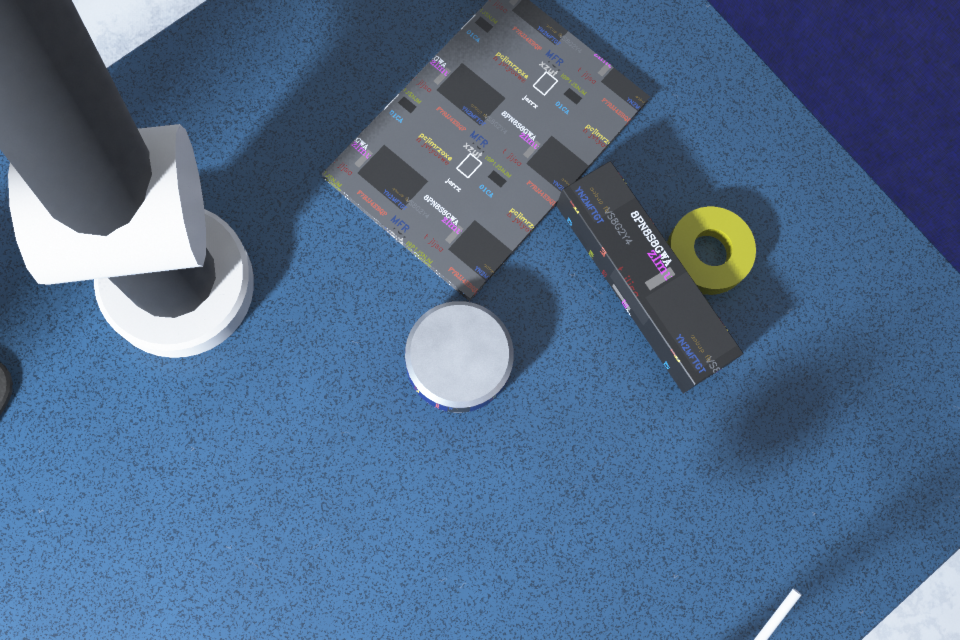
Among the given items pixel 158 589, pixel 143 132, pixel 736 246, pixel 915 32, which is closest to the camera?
pixel 143 132

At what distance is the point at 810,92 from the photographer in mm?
1566

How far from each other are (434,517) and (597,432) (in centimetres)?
14.6

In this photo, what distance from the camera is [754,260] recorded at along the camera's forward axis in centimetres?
91.2

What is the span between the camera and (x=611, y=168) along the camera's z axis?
2.951 ft

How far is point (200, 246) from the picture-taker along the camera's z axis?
2.373ft

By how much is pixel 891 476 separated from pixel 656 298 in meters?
0.24

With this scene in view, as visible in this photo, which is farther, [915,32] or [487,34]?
[915,32]

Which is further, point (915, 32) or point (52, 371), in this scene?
point (915, 32)

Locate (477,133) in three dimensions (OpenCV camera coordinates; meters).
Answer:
(-0.002, -0.157, 0.935)

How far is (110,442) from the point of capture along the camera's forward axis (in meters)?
0.87

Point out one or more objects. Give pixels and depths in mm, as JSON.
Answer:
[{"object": "can", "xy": [459, 356], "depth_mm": 865}]

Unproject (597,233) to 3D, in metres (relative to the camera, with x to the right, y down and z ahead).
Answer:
(0.094, -0.069, 0.886)

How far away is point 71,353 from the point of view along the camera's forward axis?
2.906 feet

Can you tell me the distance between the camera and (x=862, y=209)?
37.28 inches

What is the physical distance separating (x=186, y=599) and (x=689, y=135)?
55.8cm

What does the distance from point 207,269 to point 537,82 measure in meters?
0.32

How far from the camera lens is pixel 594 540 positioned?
2.861 feet
